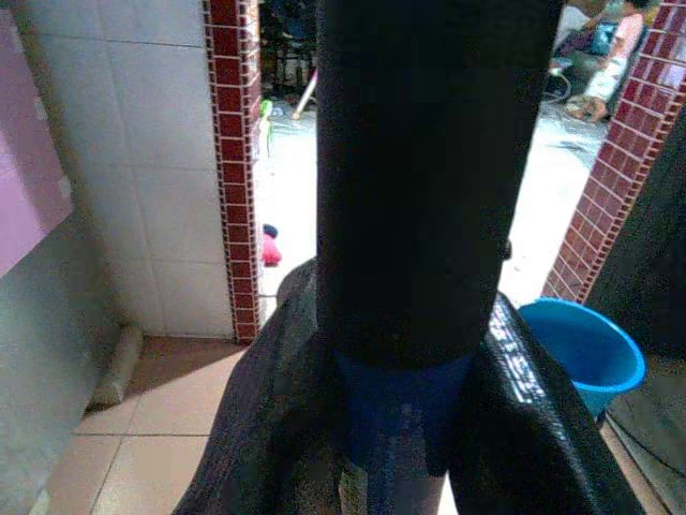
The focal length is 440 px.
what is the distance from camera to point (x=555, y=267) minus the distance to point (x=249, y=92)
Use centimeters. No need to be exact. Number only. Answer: 44
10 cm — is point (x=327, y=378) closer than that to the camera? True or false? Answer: true
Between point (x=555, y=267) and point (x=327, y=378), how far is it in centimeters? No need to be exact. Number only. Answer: 135
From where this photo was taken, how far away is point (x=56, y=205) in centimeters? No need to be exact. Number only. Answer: 76
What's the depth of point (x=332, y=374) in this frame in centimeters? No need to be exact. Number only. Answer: 6
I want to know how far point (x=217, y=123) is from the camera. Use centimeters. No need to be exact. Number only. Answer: 85
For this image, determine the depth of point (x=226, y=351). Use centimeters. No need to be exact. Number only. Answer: 113
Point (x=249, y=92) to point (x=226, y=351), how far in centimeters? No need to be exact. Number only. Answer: 65
